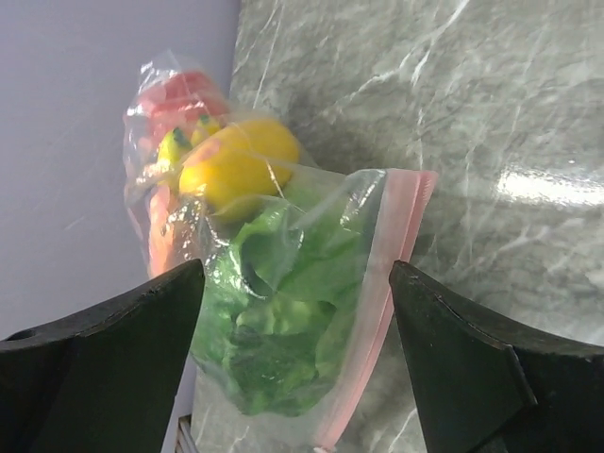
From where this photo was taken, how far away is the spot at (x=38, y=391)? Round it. Approximately 6 centimeters
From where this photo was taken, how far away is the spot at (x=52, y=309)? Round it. Approximately 48 centimeters
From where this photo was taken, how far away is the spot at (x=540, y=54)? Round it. Approximately 19 centimeters
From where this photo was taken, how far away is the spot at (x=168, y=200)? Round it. Approximately 21 centimeters
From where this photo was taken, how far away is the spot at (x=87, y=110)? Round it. Approximately 45 centimeters
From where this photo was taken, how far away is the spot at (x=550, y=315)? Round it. Approximately 18 centimeters
